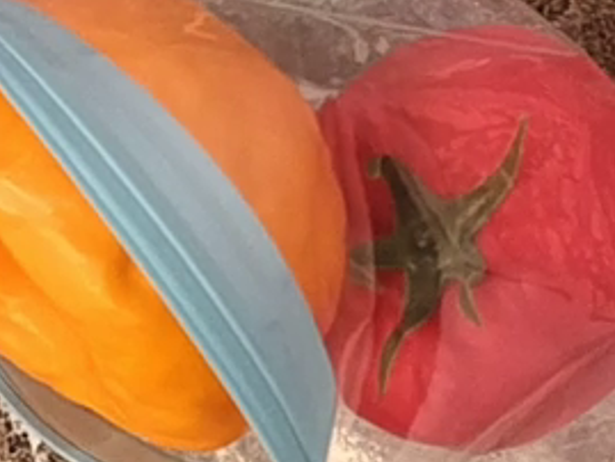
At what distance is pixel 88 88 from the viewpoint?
86 mm

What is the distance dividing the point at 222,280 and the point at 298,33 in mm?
126

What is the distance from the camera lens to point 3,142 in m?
0.089

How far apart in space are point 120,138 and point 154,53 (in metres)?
0.019

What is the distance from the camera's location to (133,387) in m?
0.100

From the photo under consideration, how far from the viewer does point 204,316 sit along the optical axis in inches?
3.31

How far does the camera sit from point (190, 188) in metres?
0.087

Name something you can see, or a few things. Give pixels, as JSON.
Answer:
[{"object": "red food", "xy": [504, 239]}]

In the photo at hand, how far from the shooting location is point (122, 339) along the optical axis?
9.4 cm

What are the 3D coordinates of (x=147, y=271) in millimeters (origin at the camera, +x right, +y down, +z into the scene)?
(-17, 4, 82)

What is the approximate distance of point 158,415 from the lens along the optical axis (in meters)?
0.103

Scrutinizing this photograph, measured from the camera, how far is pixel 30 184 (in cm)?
8.8

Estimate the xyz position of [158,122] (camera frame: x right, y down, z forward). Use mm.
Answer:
(-17, -12, 88)
